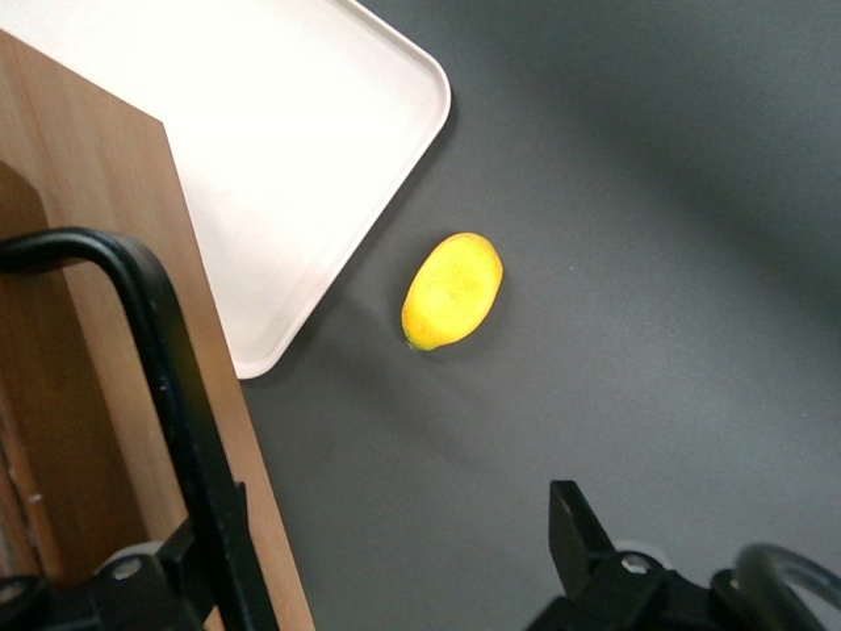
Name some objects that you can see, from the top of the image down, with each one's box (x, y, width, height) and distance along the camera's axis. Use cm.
- white tray: [0, 0, 451, 379], 36.1 cm
- yellow lemon: [402, 233, 101, 118], 32.9 cm

